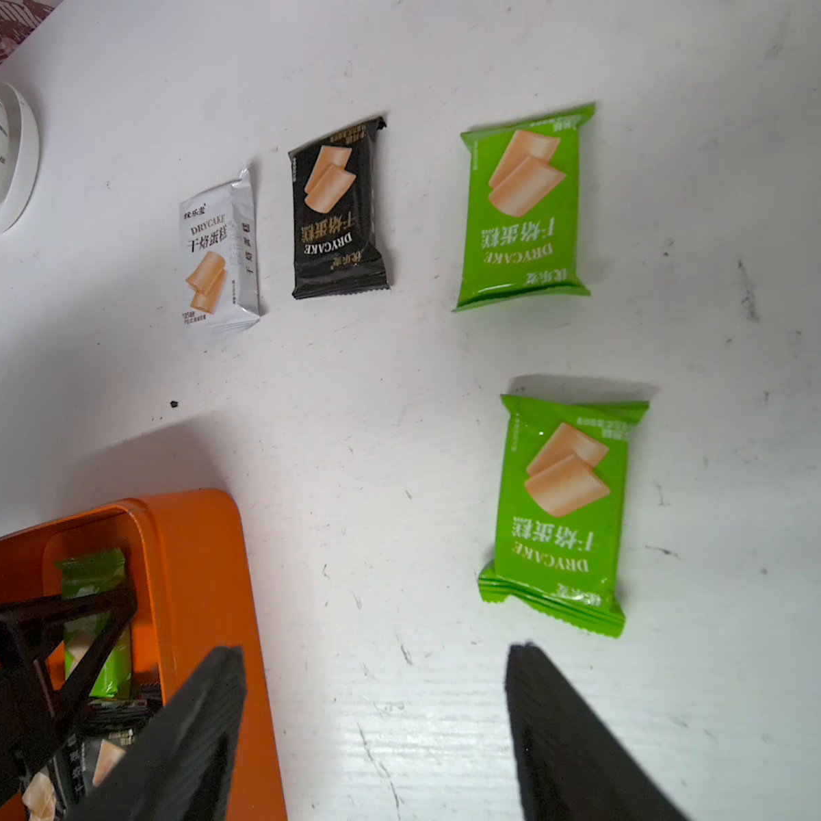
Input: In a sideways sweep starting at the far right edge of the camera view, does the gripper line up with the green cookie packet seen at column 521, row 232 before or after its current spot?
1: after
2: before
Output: 2
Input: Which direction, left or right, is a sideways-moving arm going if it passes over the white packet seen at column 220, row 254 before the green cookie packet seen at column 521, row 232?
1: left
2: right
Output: 2
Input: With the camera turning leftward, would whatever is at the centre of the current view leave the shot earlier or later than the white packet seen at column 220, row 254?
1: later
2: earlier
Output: 2
